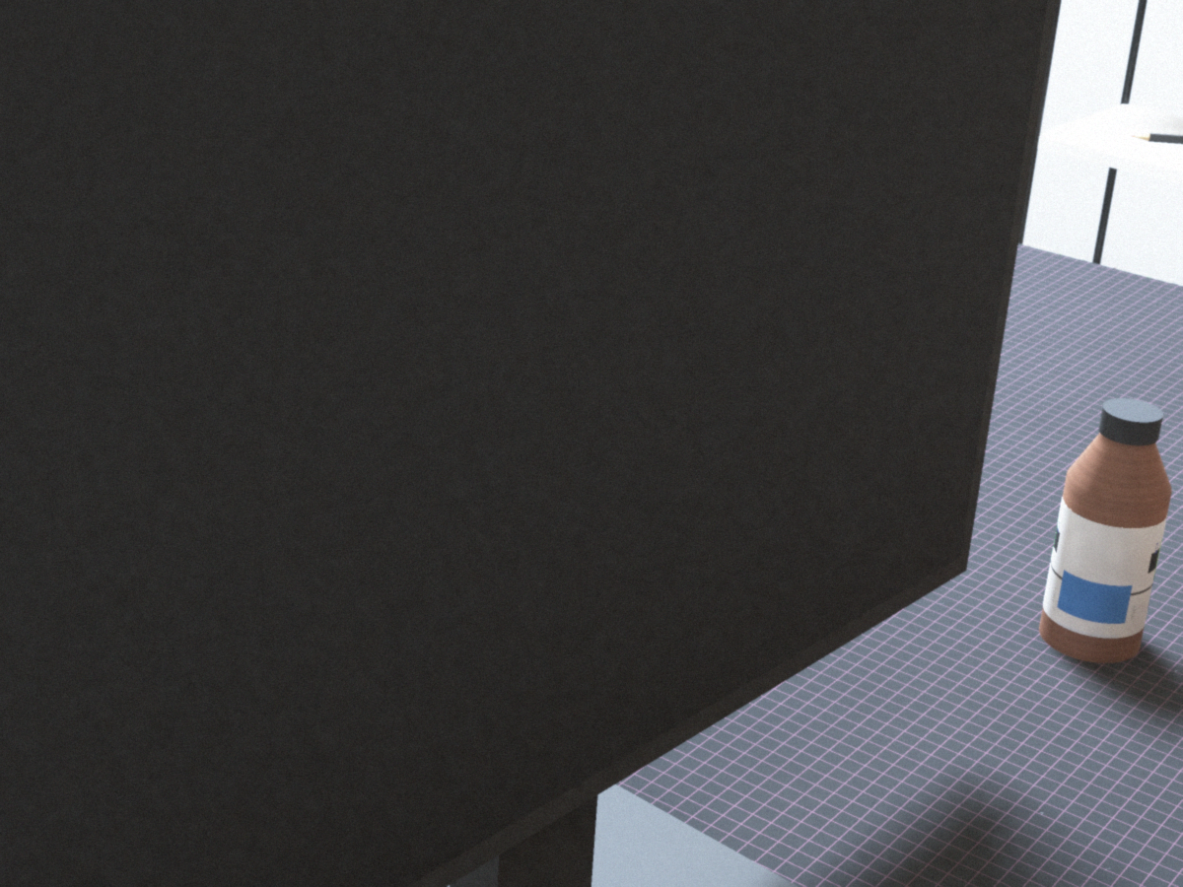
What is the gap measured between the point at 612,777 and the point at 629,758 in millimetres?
10

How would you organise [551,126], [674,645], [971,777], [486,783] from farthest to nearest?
[971,777] > [674,645] > [486,783] > [551,126]

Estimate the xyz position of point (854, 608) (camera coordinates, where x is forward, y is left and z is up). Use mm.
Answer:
(833, -114, -72)

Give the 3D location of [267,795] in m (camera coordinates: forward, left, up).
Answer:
(0.582, 0.098, -0.107)

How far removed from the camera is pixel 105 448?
1.613 feet

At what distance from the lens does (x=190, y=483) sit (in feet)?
1.698

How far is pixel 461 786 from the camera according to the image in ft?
2.153

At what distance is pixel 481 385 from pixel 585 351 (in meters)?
0.048

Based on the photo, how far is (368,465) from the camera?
1.865 ft

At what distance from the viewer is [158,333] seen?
0.492 metres

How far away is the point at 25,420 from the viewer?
0.470 metres

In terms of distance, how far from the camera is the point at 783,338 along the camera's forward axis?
71.9 cm

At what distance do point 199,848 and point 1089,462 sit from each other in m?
0.561

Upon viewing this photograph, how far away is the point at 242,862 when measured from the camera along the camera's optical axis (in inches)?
22.95

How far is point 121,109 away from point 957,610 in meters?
0.681

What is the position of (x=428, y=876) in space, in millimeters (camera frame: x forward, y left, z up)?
(659, 56, -149)

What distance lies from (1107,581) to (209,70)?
2.097ft

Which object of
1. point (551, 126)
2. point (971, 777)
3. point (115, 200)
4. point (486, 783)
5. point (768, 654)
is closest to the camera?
point (115, 200)

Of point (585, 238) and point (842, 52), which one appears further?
point (842, 52)

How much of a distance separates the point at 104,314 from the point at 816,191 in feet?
1.020

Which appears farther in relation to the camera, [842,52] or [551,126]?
[842,52]

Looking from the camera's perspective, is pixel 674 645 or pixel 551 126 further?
pixel 674 645

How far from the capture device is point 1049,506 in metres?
1.168
